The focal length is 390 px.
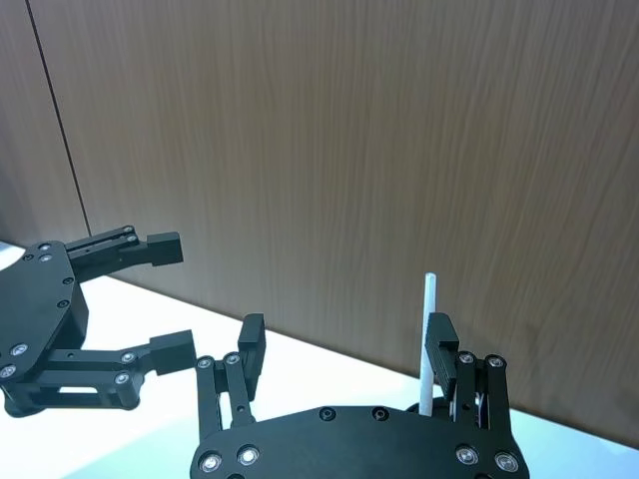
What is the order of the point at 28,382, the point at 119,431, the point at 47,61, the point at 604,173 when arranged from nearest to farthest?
the point at 28,382 < the point at 604,173 < the point at 119,431 < the point at 47,61

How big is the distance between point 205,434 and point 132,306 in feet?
1.679

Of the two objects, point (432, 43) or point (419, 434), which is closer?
point (419, 434)

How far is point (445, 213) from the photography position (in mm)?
368

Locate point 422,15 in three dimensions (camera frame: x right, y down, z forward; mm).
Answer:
(80, -178, 308)

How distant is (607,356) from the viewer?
363mm

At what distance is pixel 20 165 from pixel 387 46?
59.1 cm

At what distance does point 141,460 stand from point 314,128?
1.169ft

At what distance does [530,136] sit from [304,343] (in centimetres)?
35.3

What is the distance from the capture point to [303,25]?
34.7cm

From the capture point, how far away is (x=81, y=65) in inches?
18.33

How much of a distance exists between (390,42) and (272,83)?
12.1cm

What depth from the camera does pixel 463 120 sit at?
32.8cm

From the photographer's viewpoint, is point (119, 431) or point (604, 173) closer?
point (604, 173)

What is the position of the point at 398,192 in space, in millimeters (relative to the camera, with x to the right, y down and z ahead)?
(75, -46, 378)

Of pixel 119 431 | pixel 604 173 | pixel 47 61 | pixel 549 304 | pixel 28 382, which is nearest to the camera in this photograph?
pixel 28 382

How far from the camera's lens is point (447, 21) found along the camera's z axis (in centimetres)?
30.3

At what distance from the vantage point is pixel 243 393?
0.437 ft

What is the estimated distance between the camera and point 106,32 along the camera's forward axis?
0.431 metres

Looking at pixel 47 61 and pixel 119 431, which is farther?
pixel 47 61

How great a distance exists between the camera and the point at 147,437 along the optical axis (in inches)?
15.16

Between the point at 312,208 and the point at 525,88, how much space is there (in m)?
0.225

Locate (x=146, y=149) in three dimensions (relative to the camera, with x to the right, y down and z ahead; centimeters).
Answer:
(-21.7, -11.2, 48.4)
